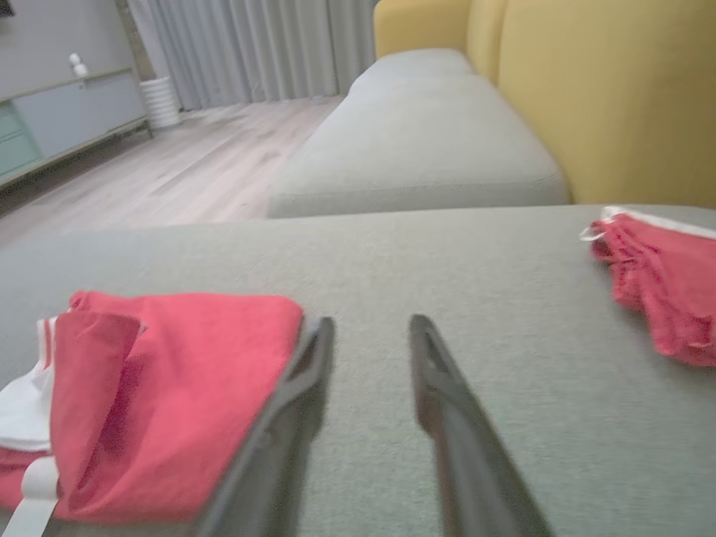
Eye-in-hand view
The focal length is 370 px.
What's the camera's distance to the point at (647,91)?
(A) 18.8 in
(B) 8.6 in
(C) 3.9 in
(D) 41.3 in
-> A
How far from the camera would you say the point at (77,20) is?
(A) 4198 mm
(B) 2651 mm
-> B
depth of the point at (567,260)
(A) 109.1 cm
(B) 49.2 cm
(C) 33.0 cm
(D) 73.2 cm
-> C
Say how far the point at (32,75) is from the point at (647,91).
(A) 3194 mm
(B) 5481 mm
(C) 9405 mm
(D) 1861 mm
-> A
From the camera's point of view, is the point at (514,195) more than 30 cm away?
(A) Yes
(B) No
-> A
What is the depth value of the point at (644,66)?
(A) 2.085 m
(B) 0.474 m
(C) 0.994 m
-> B
